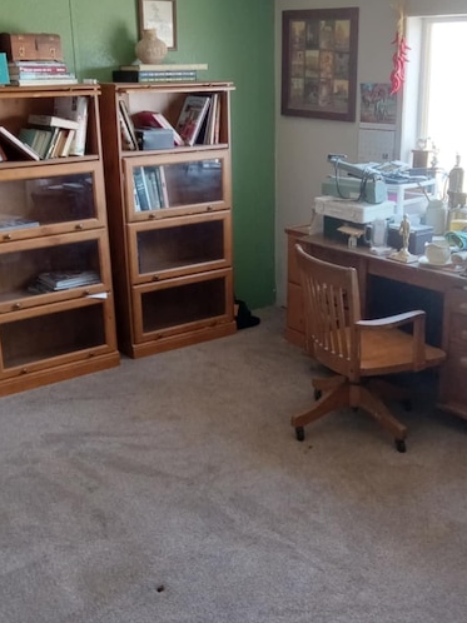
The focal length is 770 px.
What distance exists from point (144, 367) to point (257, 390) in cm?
72

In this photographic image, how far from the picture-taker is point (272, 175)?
5141mm

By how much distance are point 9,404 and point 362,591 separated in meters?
2.11

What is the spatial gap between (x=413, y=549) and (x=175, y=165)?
2.61 m

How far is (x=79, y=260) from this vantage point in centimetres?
418

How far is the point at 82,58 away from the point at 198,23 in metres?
0.79

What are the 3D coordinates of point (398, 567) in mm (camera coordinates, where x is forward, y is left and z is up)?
(2518, -547, -848)

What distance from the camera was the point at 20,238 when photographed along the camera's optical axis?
3814 millimetres

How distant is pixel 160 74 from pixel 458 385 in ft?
7.45

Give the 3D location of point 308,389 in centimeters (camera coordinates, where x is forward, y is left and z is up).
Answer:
(389, -38, -40)

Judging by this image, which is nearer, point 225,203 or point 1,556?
point 1,556

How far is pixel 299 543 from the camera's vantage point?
266 cm

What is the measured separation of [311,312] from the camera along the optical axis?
3366 millimetres

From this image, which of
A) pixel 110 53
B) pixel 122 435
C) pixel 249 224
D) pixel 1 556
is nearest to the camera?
pixel 1 556

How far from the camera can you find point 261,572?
2520 mm

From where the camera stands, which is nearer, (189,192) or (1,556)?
(1,556)

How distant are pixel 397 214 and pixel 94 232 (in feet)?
5.14

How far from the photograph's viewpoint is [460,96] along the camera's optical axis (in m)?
4.07

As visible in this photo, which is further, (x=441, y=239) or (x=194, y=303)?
(x=194, y=303)

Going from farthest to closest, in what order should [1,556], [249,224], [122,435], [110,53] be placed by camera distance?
[249,224]
[110,53]
[122,435]
[1,556]

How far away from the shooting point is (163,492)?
9.85ft

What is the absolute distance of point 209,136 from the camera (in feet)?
14.7

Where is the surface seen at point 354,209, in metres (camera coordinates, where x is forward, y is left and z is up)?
(3.81, -0.60, 0.51)
